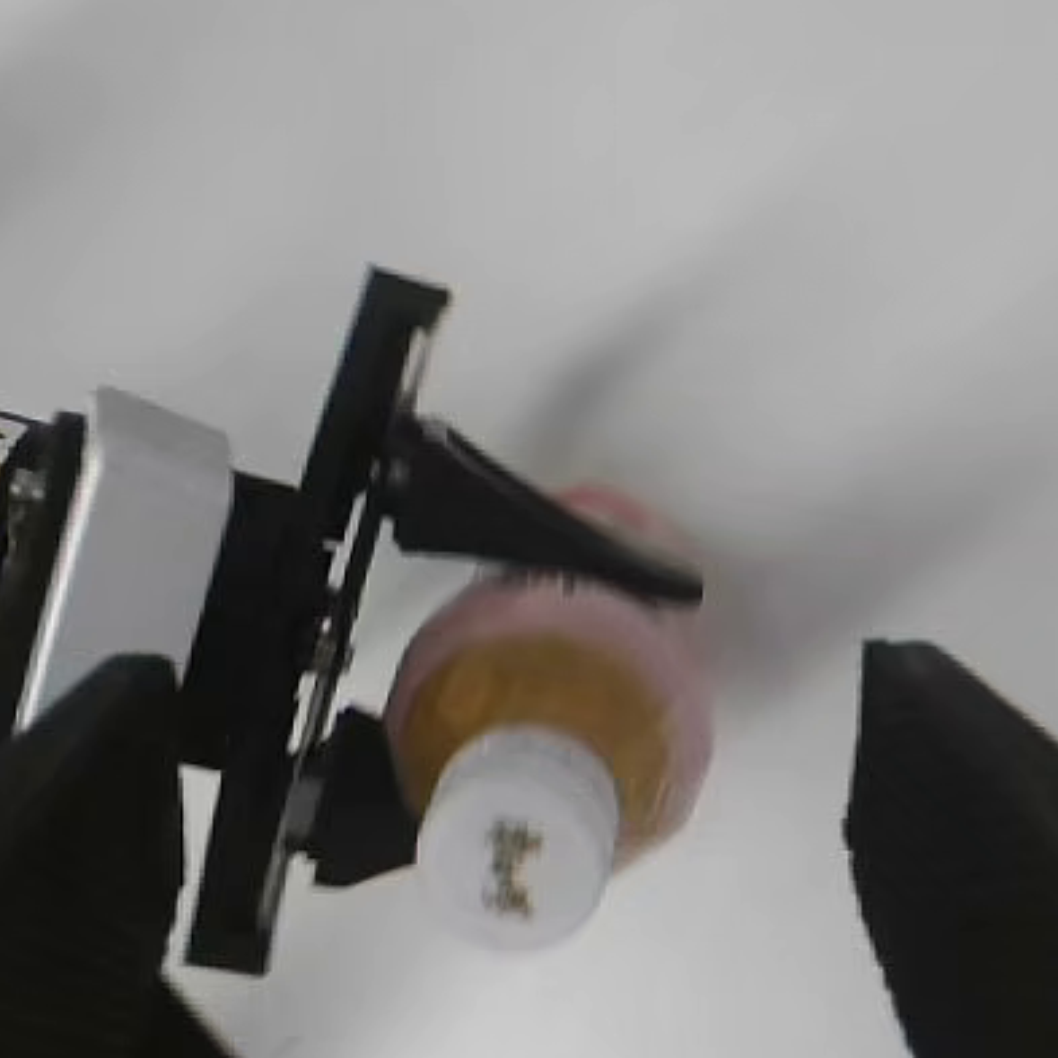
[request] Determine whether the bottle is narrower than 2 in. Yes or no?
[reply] No.
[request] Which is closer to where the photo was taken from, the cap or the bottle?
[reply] The cap.
